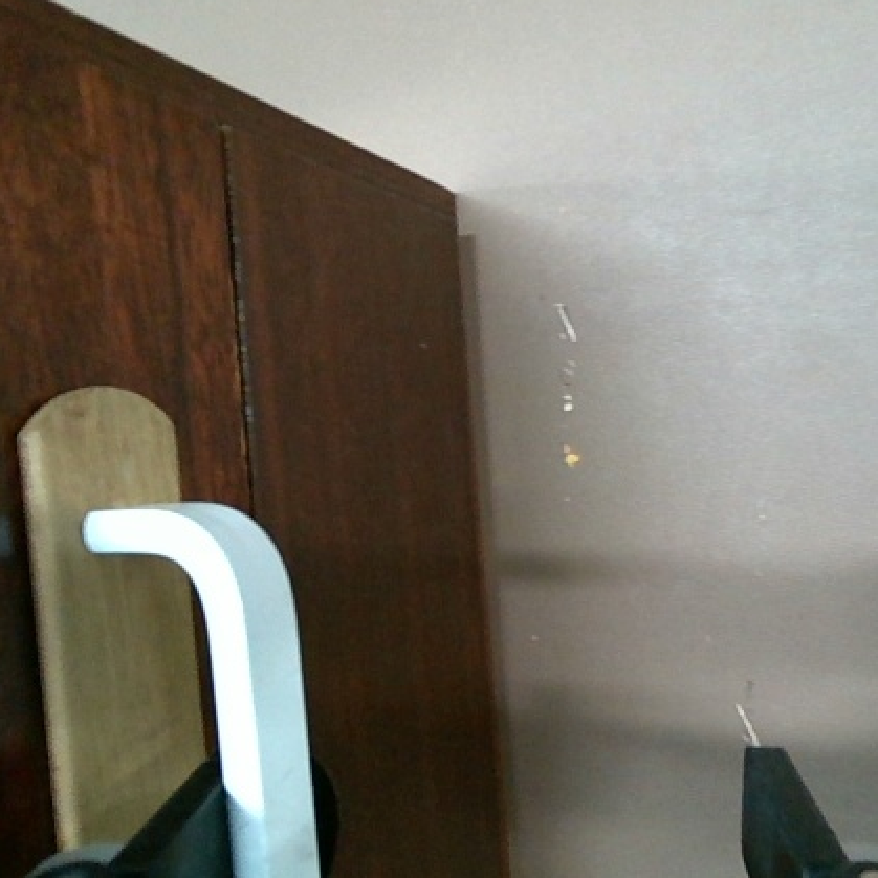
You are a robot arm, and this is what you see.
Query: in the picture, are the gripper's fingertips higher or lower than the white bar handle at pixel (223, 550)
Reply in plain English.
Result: The gripper's fingertips are lower in the picture.
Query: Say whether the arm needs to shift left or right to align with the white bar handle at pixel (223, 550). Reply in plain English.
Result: In the photo, the white bar handle at pixel (223, 550) is found to the left of the gripper.
